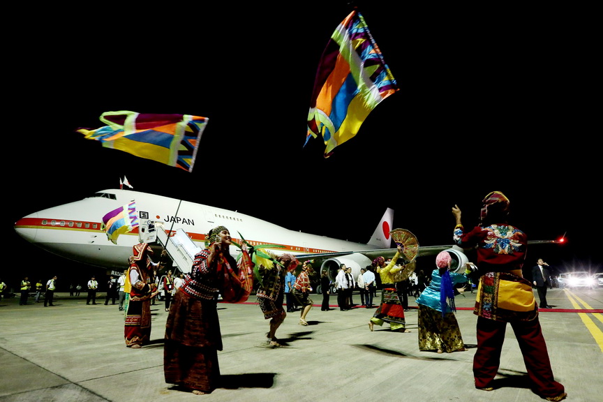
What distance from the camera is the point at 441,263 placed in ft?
16.2

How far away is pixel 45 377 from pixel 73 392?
0.83 metres

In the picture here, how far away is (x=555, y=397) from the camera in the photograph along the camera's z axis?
2830mm

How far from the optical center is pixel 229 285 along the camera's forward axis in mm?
3510

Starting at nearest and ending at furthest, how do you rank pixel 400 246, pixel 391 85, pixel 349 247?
pixel 391 85
pixel 400 246
pixel 349 247

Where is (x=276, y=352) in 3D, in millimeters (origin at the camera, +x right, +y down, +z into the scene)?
(-375, 2226, 5043)

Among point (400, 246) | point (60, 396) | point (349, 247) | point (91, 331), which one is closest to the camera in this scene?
point (60, 396)

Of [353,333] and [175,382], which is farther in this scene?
[353,333]

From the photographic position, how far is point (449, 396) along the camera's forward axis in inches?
116

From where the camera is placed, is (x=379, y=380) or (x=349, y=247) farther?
(x=349, y=247)

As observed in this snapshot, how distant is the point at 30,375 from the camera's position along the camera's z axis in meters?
3.73

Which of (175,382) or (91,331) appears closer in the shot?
(175,382)

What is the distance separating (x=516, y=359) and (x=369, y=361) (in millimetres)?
1889

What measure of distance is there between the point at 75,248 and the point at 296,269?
11.0 m

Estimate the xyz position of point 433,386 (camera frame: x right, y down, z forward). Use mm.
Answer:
(1245, 1751, 3223)

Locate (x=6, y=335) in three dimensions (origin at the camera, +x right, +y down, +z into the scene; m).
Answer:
(-5.72, 2.61, 6.64)

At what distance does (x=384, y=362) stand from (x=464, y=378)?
3.21ft

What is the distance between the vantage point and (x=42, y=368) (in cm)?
404

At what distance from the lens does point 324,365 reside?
4.15 m

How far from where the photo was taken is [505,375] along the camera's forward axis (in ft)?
11.9

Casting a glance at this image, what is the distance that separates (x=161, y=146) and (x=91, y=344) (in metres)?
3.52

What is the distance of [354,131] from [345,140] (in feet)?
0.58

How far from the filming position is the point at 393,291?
671 centimetres
